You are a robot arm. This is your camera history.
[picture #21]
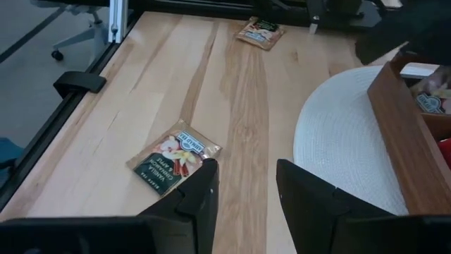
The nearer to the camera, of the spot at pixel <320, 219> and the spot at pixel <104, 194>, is the spot at pixel <320, 219>.
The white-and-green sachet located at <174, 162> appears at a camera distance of 23 cm.
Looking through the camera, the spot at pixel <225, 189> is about 22 cm away.
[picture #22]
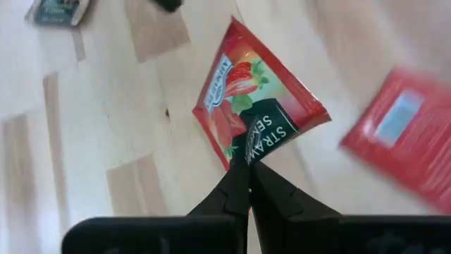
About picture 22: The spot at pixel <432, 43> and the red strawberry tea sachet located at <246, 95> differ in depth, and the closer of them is the red strawberry tea sachet located at <246, 95>.
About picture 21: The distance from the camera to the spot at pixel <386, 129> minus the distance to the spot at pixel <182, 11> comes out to -17 cm.
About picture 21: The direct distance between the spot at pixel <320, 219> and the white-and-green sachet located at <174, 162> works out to 18 cm.
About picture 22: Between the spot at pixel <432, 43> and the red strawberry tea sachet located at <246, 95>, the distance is 14 cm.
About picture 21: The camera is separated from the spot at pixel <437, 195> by 19 cm.
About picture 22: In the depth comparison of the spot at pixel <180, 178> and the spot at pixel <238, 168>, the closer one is the spot at pixel <238, 168>.
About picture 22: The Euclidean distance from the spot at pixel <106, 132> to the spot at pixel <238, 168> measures 12 cm.
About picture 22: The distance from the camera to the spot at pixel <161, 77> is 17 cm.
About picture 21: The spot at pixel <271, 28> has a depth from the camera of 39 cm.
